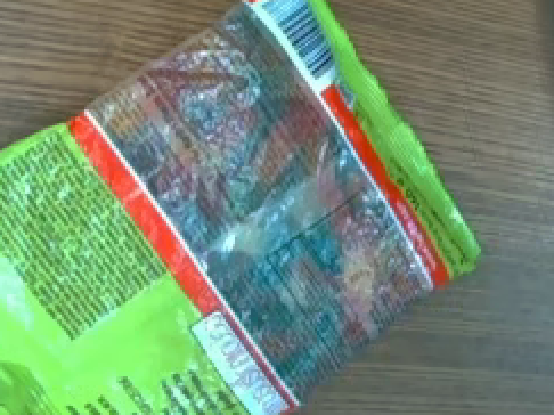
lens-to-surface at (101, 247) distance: 9.8 inches
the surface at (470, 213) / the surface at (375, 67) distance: 2.9 inches
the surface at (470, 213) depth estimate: 11.9 inches
